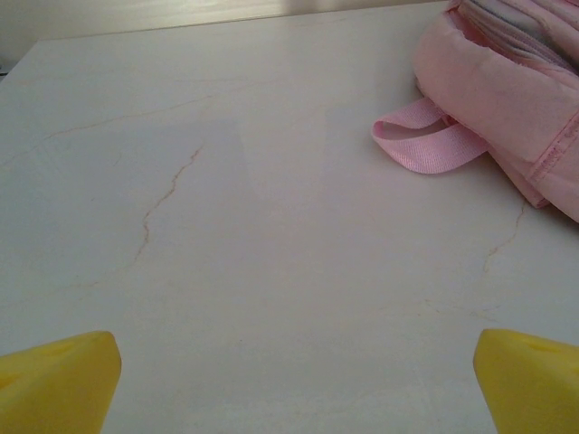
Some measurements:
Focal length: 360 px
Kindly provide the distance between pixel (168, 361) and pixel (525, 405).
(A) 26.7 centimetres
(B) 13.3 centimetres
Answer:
(B) 13.3 centimetres
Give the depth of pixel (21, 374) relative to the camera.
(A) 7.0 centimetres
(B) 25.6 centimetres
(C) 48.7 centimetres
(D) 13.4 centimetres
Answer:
(A) 7.0 centimetres
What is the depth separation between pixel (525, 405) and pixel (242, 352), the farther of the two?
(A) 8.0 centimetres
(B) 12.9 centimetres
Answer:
(A) 8.0 centimetres
